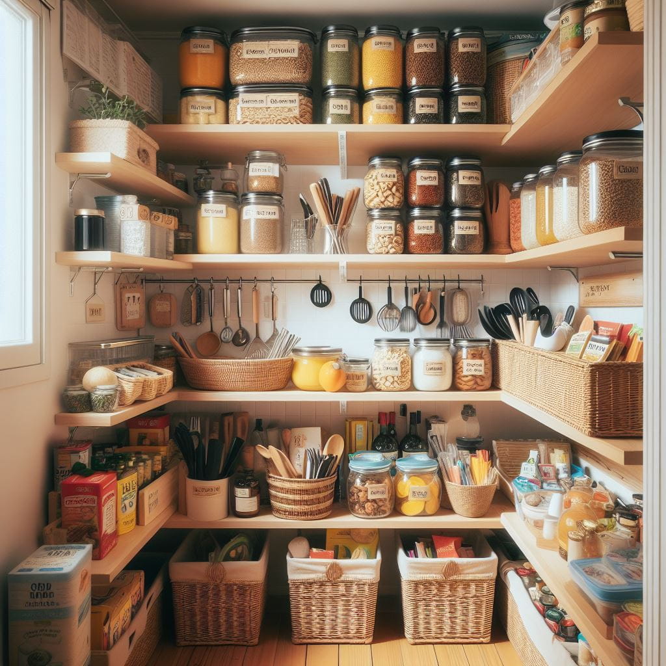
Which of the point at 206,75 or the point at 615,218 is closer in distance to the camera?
the point at 615,218

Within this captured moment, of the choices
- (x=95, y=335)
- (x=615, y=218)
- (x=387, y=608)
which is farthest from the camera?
(x=387, y=608)

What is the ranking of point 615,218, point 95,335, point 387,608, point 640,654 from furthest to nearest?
point 387,608, point 95,335, point 615,218, point 640,654

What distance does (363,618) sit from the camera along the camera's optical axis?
7.02 ft

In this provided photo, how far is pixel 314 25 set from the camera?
7.63 ft

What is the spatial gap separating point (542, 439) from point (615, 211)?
52.6 inches

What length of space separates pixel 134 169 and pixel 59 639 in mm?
1360

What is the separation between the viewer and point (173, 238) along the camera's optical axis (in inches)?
87.7

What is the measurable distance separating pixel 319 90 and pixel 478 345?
127 centimetres

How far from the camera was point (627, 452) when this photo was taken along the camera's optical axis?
1.28 meters

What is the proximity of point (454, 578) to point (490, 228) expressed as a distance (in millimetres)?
1356

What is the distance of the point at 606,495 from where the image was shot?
183 cm

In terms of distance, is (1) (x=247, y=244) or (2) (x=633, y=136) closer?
(2) (x=633, y=136)

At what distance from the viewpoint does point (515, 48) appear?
2.12 m

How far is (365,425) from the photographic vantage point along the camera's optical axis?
2.40m

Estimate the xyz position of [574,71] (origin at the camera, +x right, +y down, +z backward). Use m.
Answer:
(0.62, -0.67, -1.43)

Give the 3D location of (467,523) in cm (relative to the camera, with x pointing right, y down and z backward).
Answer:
(51, 72, -213)

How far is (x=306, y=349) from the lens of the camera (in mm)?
2219

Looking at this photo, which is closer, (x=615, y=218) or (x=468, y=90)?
(x=615, y=218)

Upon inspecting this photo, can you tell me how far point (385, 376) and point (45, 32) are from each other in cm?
159

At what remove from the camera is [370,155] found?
236cm

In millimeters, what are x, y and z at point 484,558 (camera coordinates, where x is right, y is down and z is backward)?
(586, 873, -2172)

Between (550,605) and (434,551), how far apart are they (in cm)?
51
